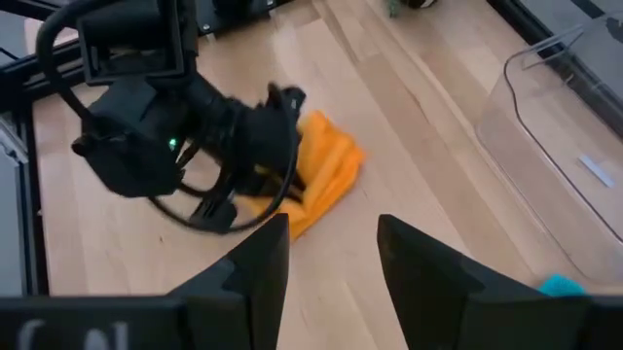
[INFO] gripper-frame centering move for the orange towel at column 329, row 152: Right 10mm, down 54mm.
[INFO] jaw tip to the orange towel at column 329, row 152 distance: 283mm.
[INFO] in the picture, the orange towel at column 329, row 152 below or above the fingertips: Above.
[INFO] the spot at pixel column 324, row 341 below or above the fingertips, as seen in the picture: Below.
